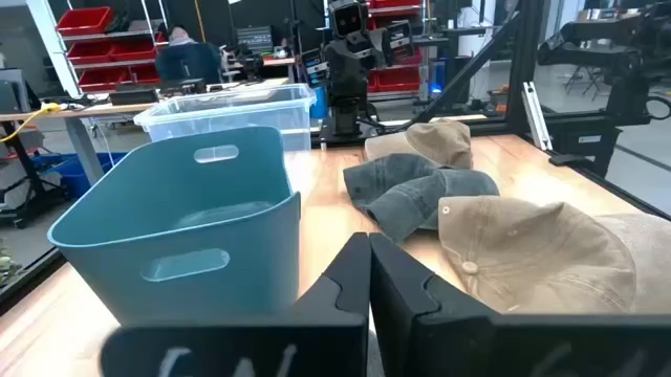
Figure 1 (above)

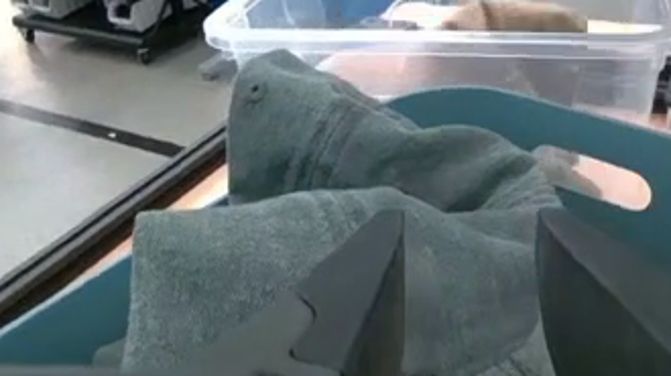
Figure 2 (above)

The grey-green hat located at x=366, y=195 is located 0.07 meters from the end effector's fingertips.
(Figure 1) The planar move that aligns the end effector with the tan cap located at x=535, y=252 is 0.18 meters to the right and 0.11 meters down.
